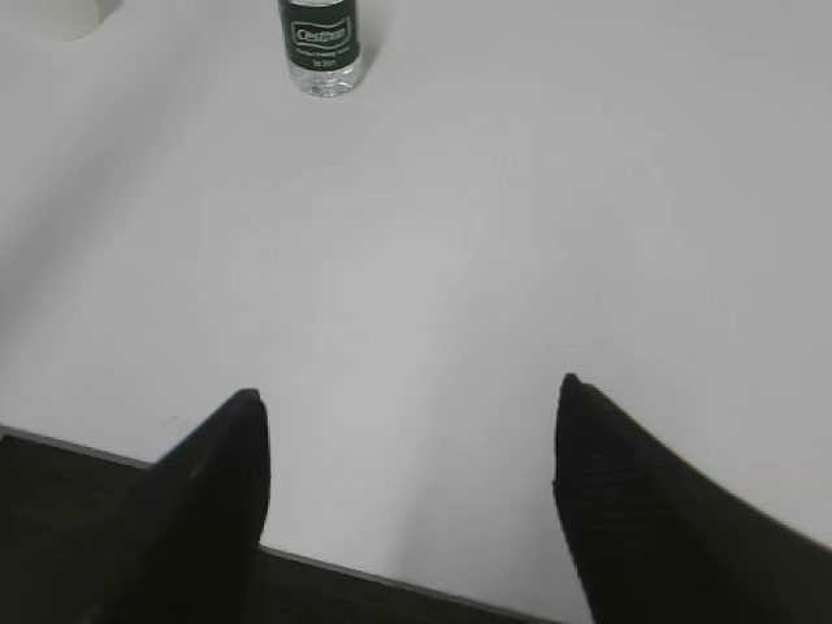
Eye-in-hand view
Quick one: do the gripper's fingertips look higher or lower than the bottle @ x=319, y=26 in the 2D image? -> lower
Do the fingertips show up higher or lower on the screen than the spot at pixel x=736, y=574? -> higher
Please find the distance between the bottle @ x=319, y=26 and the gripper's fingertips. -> 37.3cm
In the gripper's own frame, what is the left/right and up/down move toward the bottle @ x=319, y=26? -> left by 5.5cm, up by 5.5cm
